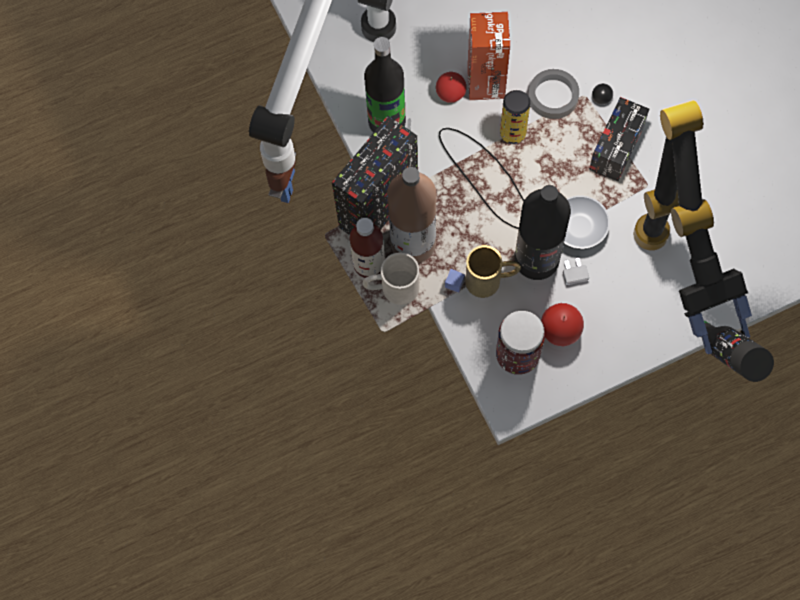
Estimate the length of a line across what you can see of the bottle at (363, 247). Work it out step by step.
True size ≈ 5.9 cm
Edge pixels: (351, 249), (383, 245)
Apparent size = √((383 − 351)² + (249 − 245)²) = 32 px
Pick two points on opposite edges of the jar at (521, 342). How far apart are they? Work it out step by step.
True size ≈ 8.1 cm
Edge pixels: (498, 338), (542, 347)
Apparent size = √((542 − 498)² + (347 − 338)²) = 45 px
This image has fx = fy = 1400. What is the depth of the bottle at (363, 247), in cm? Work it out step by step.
Depth = focal length × true size ÷ apparent size = 1400 × 5.9 ÷ 32 = 258.1 cm
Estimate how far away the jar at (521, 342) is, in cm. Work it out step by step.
Depth = focal length × true size ÷ apparent size = 1400 × 8.1 ÷ 45 = 252.0 cm
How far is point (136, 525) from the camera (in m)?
3.456
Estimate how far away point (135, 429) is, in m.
3.539
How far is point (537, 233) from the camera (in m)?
2.488
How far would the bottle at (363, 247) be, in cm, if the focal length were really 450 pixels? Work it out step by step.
Depth = focal length × true size ÷ apparent size = 450 × 5.9 ÷ 32 = 83.0 cm
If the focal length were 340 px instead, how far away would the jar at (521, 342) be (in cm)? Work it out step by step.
Depth = focal length × true size ÷ apparent size = 340 × 8.1 ÷ 45 = 61.2 cm
